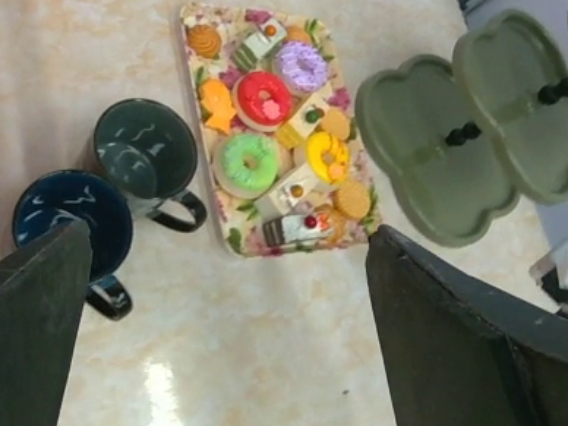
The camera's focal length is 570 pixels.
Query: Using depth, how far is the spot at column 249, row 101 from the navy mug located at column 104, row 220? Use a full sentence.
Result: The distance separating the spot at column 249, row 101 and the navy mug located at column 104, row 220 is roughly 22.2 cm.
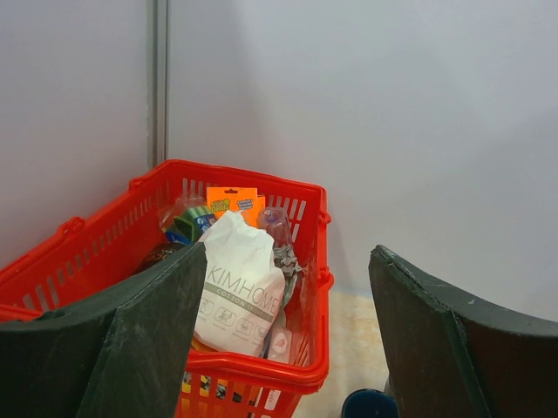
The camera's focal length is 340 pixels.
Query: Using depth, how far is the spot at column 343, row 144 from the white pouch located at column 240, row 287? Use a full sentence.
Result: The distance separating the spot at column 343, row 144 and the white pouch located at column 240, row 287 is roughly 36.3 cm.
